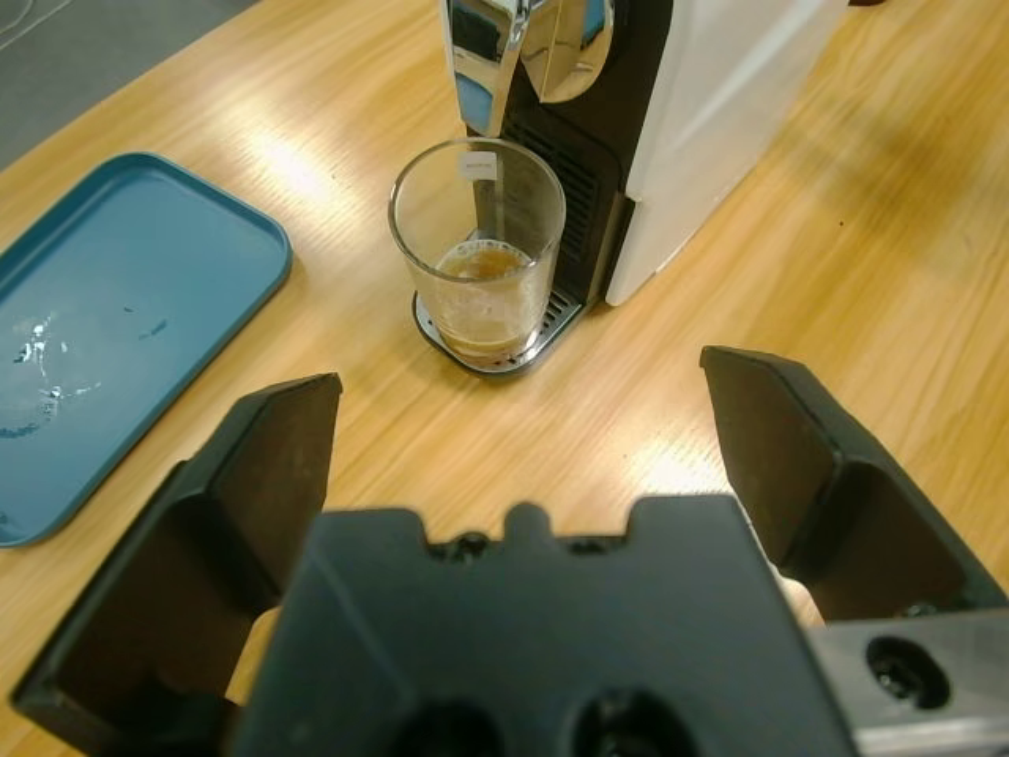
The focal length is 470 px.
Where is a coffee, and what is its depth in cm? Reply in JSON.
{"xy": [481, 300], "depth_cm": 19.9}
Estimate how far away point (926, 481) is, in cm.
26.4
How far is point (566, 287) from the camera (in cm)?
27.1
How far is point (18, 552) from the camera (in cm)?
24.3
